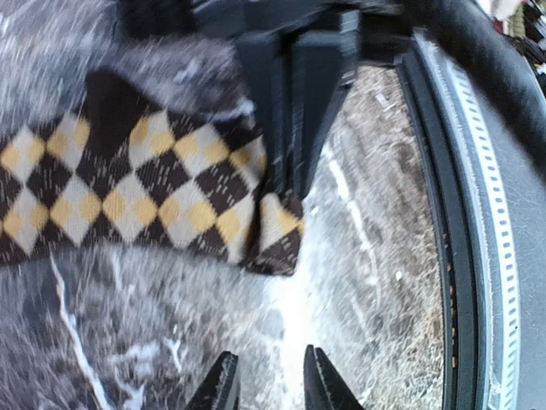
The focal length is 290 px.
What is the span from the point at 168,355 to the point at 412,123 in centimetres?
23.3

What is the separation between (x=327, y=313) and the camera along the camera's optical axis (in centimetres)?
15.2

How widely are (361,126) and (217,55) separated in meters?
0.110

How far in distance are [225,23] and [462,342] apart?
256 mm

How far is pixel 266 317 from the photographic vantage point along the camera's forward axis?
14.3 cm

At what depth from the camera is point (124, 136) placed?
14.1 cm

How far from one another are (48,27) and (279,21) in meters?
0.183

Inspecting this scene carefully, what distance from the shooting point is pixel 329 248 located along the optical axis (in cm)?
16.2

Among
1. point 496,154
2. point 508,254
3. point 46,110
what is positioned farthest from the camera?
point 496,154

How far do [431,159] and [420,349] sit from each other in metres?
0.144

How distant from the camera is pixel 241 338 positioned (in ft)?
0.448

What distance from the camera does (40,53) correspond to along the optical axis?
0.139 m

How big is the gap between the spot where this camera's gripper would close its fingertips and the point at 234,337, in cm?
4.8

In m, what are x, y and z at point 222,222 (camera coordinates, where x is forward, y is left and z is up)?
(0.141, 0.021, -0.008)

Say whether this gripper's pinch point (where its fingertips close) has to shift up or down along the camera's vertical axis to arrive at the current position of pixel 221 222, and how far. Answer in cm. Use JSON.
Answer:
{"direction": "up", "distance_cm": 4.6}

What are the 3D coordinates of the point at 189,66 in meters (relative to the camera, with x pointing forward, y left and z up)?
(0.167, 0.048, 0.088)

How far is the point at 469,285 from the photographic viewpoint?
0.620 ft

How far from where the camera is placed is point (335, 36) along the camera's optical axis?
0.302 ft

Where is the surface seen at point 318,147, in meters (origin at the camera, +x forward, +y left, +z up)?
(0.127, -0.023, 0.026)

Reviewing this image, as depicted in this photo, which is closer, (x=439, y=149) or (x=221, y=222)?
(x=221, y=222)

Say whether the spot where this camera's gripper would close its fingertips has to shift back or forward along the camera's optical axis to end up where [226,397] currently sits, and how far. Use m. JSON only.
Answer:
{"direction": "back", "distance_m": 0.023}

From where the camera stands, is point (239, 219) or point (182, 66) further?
point (182, 66)

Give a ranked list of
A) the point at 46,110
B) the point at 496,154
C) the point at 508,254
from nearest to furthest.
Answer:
the point at 46,110, the point at 508,254, the point at 496,154

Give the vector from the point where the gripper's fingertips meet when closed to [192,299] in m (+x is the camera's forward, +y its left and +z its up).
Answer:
(0.042, 0.038, 0.009)

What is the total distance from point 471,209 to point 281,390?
205mm

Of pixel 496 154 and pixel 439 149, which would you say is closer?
pixel 439 149

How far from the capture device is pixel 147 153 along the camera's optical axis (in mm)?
142
